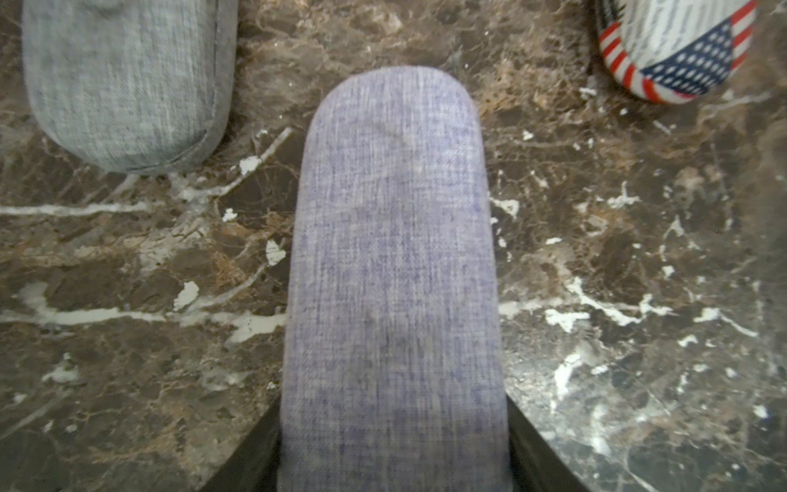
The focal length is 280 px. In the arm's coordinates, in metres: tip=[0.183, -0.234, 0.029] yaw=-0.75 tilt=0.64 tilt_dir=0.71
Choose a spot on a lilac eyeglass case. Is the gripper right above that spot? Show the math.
Lilac eyeglass case: at (392, 254)
Spot straight below the gripper: (390, 401)
Offset right in the picture ≈ -0.003 m
Offset up in the picture ≈ 0.044 m
Picture right, in the arm's axes = (cos(yaw), sin(yaw)) = (cos(-0.75), sin(-0.75)) = (0.732, -0.682)
Picture up, in the arm's axes = (-sin(yaw), cos(yaw)) = (0.682, 0.732)
Move = offset right · picture right + offset up · picture up = -0.003 · (0.732, -0.682) + 0.044 · (0.682, 0.732) = (0.028, 0.034) m
Goal = tip + move = (0.183, -0.234) + (0.028, 0.034) = (0.211, -0.200) m
Distance to move = √(0.028² + 0.034²) = 0.044 m
Lined up (within 0.02 m)? 0.044 ≥ 0.02, so no
